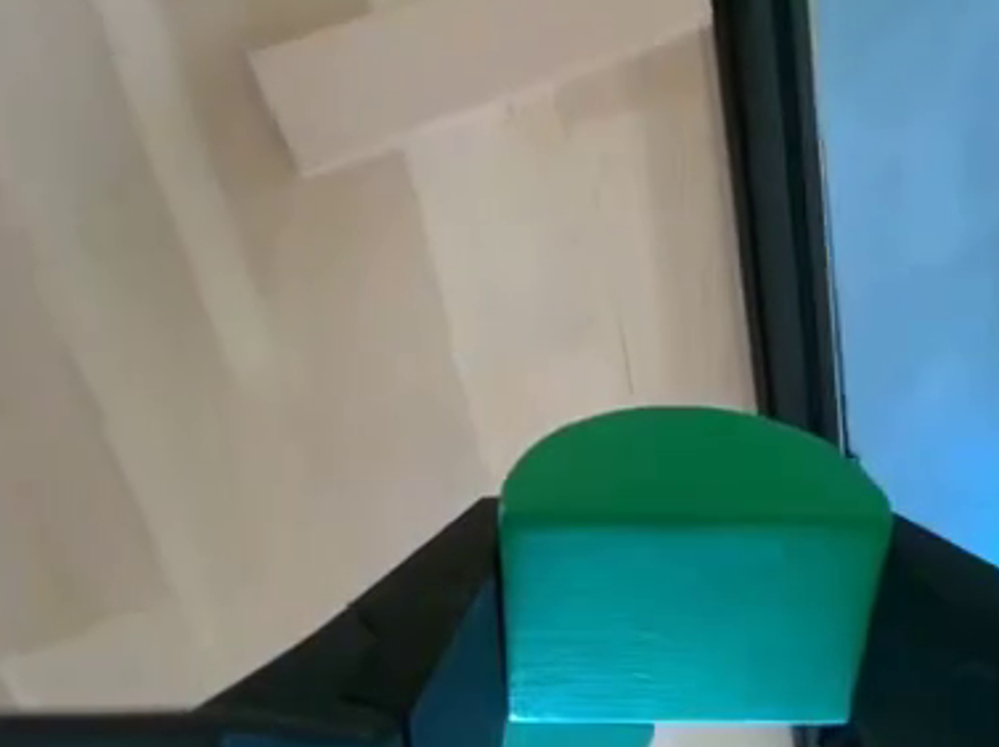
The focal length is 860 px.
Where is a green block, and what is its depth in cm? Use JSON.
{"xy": [690, 525], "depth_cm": 8.7}
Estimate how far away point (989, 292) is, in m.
1.540
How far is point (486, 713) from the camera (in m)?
0.088
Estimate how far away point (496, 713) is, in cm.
9.3
